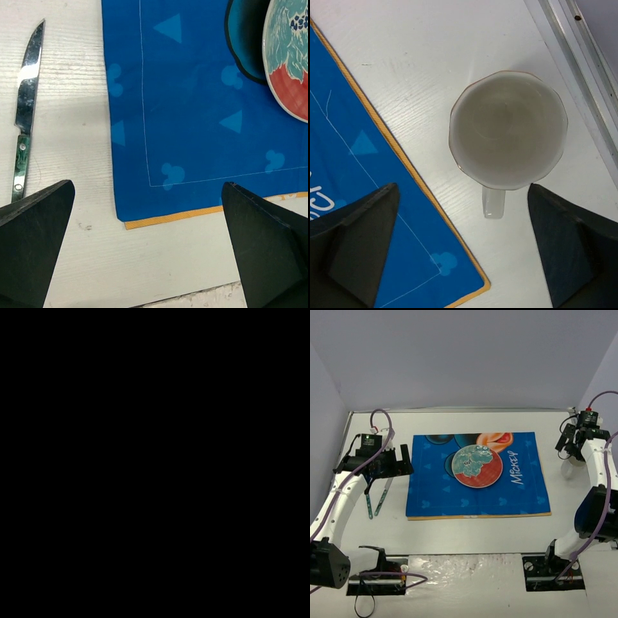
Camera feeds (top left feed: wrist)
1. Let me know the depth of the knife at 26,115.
Close to 0.267 m.
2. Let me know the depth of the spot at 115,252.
Close to 0.332 m.
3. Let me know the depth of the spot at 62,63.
Close to 0.267 m.
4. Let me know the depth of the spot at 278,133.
Close to 0.352 m.
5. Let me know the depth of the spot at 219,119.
Close to 0.325 m.
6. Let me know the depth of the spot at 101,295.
Close to 0.342 m.
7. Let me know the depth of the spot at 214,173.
0.341 m.
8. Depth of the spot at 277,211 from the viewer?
I'd say 0.095 m.
